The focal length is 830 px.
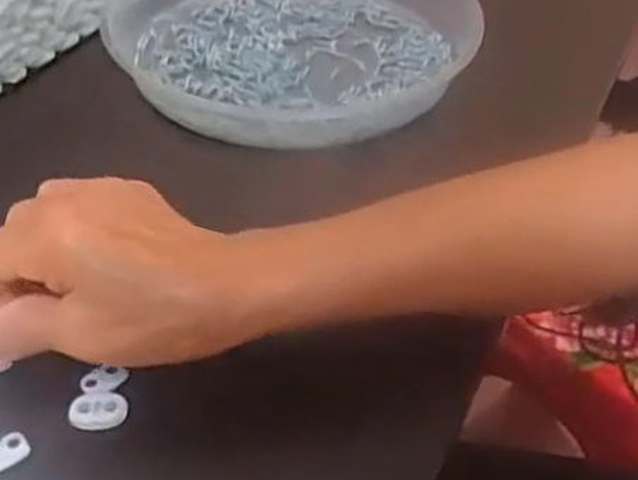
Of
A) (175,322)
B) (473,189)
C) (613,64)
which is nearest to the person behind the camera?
(175,322)

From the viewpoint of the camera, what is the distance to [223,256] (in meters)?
0.322

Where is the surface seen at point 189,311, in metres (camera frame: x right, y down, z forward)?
(-0.048, 0.027, 0.312)

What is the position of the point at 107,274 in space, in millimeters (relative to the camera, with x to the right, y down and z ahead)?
(-78, 13, 311)

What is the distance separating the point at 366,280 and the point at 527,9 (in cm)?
74.9

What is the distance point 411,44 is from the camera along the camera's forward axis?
555 millimetres

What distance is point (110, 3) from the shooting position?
21.81 inches

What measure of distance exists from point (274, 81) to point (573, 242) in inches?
9.55

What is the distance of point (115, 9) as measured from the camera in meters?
0.553

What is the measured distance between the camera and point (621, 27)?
961 mm

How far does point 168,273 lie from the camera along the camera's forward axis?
314 mm

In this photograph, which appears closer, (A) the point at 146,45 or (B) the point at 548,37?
(A) the point at 146,45

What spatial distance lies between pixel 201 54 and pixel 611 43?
63.3 centimetres

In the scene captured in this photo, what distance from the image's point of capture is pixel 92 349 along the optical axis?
31.5 centimetres

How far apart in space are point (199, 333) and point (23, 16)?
0.277 metres

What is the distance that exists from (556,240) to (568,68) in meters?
0.767

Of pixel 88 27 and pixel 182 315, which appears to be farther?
pixel 88 27

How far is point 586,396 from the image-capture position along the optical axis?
763mm

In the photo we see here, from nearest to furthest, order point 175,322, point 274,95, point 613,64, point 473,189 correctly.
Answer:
point 175,322 < point 473,189 < point 274,95 < point 613,64

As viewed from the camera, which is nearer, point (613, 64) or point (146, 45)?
point (146, 45)

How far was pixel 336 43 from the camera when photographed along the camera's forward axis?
559 millimetres

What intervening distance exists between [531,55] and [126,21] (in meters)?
0.642

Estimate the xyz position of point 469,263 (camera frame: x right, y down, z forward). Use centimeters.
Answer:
(6.1, 0.9, 33.7)
